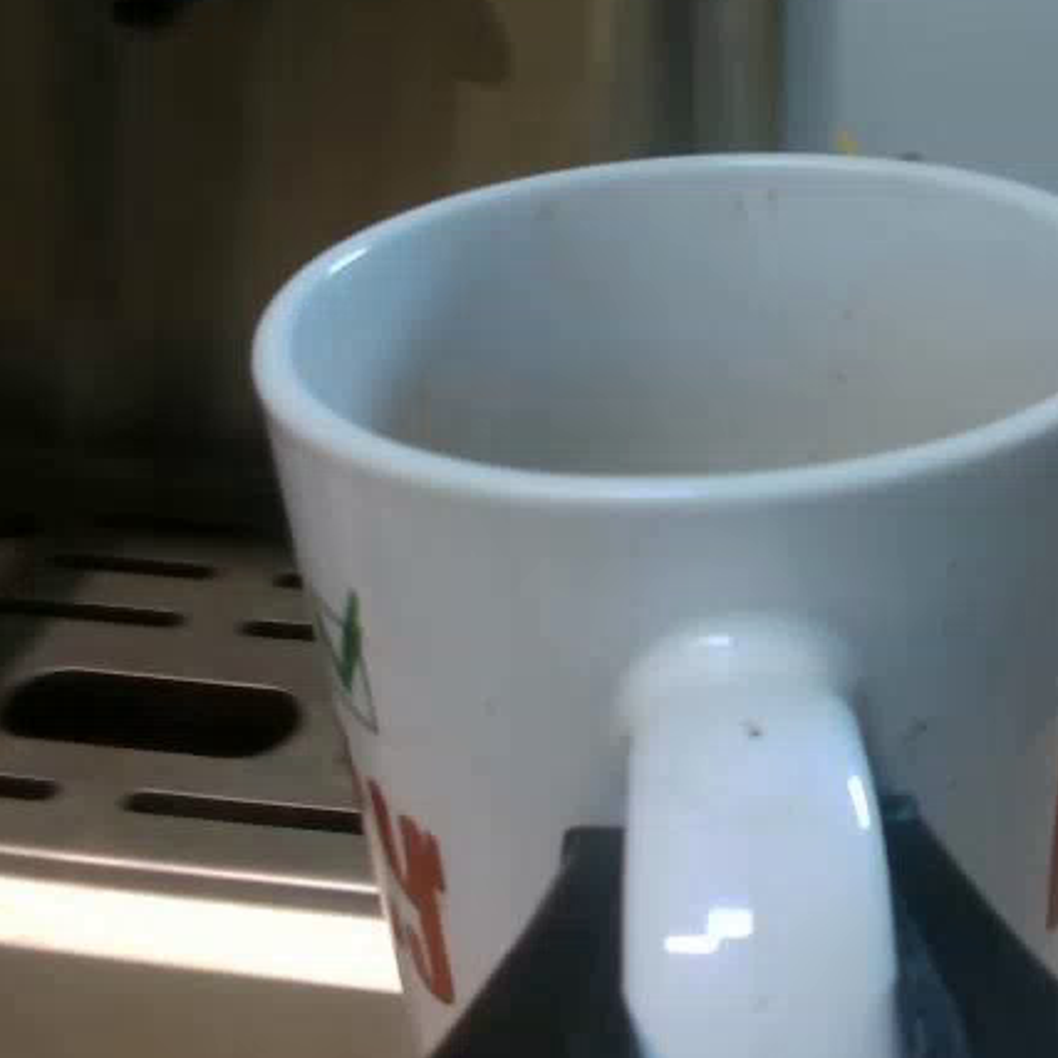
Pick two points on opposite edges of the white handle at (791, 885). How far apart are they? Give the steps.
Actual size ≈ 1.6 cm
Opposite edges: (626, 888), (886, 884)
Size in the image = √((886 - 626)² + (888 - 884)²) = 260 px
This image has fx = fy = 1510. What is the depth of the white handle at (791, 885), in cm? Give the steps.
Depth = focal length × actual size / size in the image = 1510 × 1.6 / 260 = 9.3 cm
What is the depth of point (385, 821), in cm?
14.6
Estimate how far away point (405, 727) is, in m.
0.13
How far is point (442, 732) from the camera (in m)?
0.13
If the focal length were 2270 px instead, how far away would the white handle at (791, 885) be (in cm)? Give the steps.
Depth = focal length × actual size / size in the image = 2270 × 1.6 / 260 = 14.0 cm
